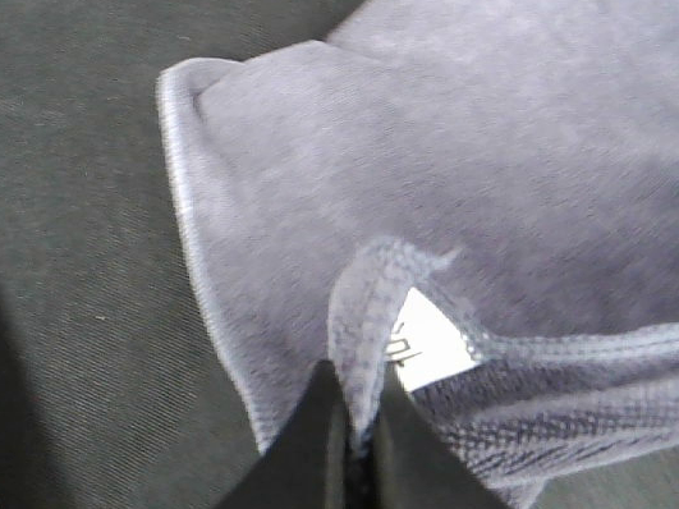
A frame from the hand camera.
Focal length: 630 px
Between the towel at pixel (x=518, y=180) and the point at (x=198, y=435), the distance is 21 centimetres.
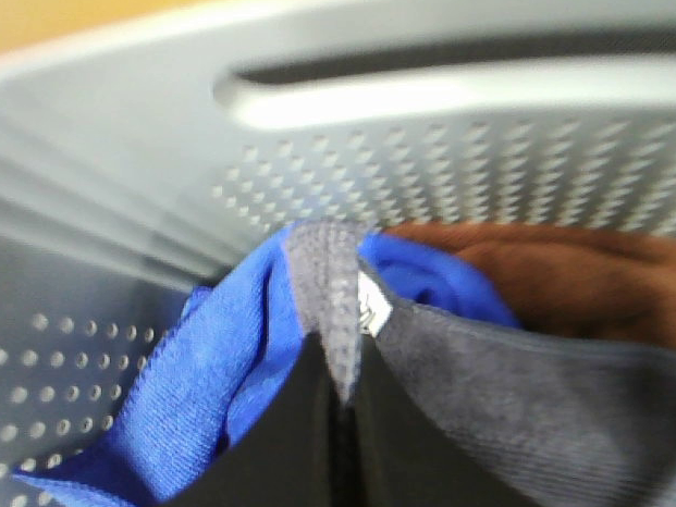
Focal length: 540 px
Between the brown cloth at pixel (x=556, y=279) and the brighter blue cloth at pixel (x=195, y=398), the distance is 13 centimetres.
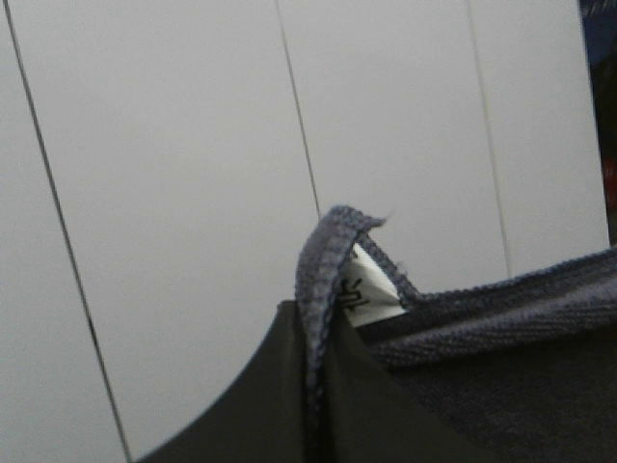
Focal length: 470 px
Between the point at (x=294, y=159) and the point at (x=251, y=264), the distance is 20 centimetres.
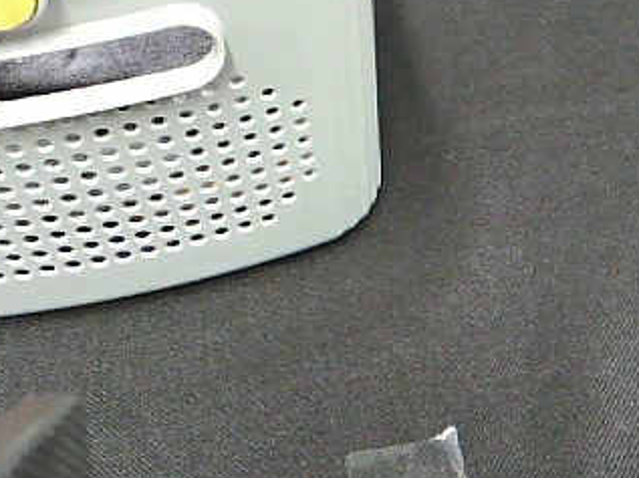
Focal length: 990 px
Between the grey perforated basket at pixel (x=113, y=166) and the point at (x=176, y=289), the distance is 9 centimetres.
